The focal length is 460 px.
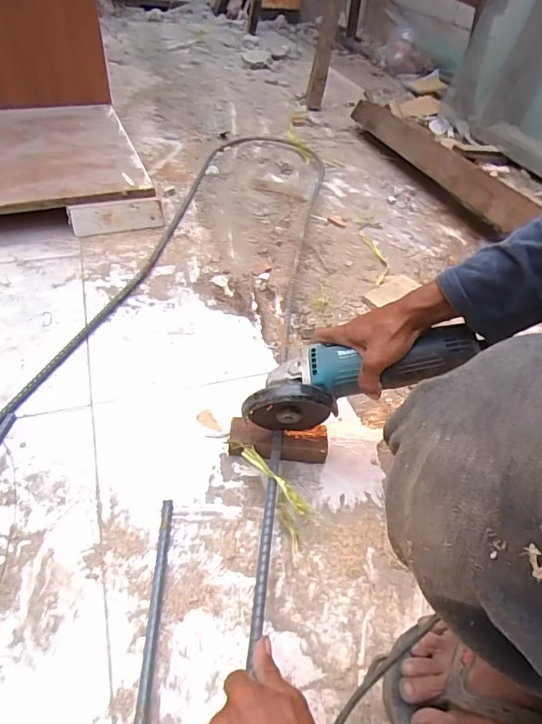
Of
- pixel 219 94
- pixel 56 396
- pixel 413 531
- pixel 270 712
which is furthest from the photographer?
pixel 219 94

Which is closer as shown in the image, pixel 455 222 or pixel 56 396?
pixel 56 396

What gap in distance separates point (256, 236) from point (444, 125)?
1.05m

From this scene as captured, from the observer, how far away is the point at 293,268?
3.094 feet

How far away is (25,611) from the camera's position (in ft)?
1.50

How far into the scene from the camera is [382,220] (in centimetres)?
111.9

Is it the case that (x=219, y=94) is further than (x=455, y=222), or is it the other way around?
(x=219, y=94)

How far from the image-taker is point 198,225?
104.5 centimetres

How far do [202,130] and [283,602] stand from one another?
1.43m

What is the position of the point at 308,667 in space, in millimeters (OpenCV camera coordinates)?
(36, 294, 444)

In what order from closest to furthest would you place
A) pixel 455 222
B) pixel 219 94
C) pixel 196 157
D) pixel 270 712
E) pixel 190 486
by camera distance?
pixel 270 712 < pixel 190 486 < pixel 455 222 < pixel 196 157 < pixel 219 94

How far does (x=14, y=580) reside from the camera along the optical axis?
479 mm

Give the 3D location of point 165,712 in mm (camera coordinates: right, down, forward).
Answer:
(-94, 313, 412)

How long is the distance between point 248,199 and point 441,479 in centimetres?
108.0

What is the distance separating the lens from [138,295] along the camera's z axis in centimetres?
83.8

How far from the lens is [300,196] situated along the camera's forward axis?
1.18 metres

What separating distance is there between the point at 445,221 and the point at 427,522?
110.4cm

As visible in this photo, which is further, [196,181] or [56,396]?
[196,181]

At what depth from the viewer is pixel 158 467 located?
588mm

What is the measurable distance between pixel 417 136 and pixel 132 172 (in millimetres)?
770

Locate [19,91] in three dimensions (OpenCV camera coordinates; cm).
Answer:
(-64.1, -69.1, 117.6)

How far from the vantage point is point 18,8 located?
1.01 m

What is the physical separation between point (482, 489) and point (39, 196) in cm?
100.4
